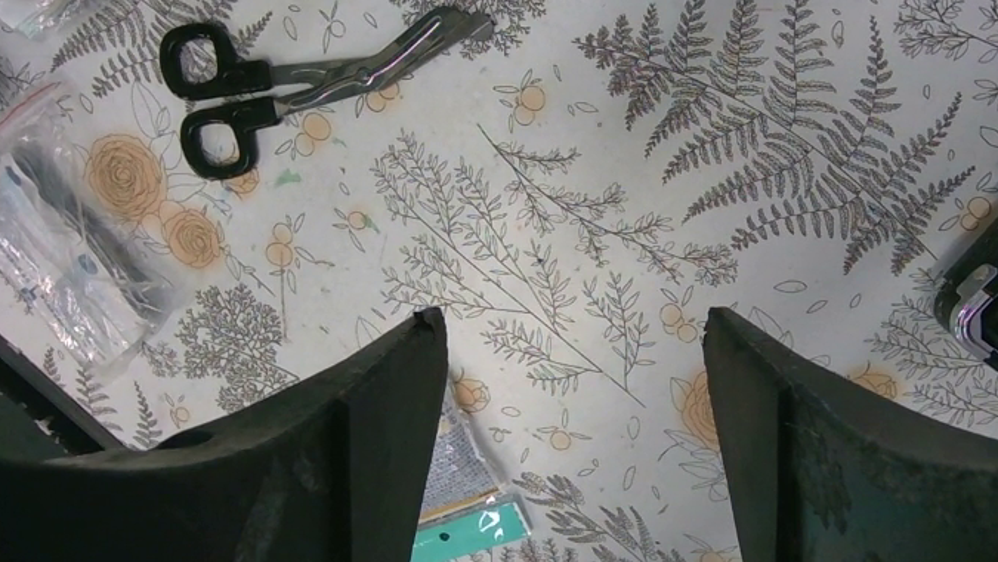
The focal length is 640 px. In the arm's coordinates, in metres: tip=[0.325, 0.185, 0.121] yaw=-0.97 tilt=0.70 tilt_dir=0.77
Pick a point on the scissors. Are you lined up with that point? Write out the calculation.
Scissors: pixel (339, 79)
Going straight down, the gripper lands at: (616, 232)
Gap right in the picture ≈ -0.113 m
Gap up in the picture ≈ 0.063 m
Picture right, in the arm's axes = (cos(yaw), sin(yaw)) = (cos(-0.97), sin(-0.97)) = (0.565, -0.825)
Picture up, in the arm's axes = (-sin(yaw), cos(yaw)) = (0.825, 0.565)
Move = gap right × picture right + gap up × picture up = -0.113 × (0.565, -0.825) + 0.063 × (0.825, 0.565) = (-0.012, 0.129) m
Target = tip + move = (0.325, 0.185) + (-0.012, 0.129) = (0.313, 0.314) m
Distance to move = √((-0.012)² + 0.129²) = 0.130 m
Lined up (within 0.02 m)? 0.130 ≥ 0.02, so no
